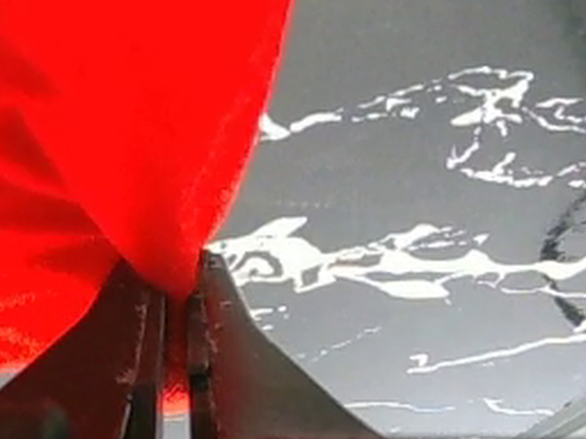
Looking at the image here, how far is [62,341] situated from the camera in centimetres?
9.8

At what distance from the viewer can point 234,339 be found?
103 mm

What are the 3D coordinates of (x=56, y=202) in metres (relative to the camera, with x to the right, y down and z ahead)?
(-0.034, -0.003, 0.127)

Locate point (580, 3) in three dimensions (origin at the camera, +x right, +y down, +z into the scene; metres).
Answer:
(0.037, -0.028, 0.119)

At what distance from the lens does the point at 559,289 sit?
19.9cm

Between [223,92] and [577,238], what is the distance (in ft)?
0.302

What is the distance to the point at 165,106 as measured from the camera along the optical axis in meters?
0.115

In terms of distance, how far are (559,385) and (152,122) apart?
0.177m

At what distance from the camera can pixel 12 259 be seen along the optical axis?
135mm

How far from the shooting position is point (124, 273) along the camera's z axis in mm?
127

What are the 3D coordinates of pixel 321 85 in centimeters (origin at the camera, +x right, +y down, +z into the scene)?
(0.4, -1.9, 12.4)

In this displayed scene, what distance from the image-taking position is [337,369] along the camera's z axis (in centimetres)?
9.4

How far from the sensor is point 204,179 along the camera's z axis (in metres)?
0.128

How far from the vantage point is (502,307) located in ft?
0.665
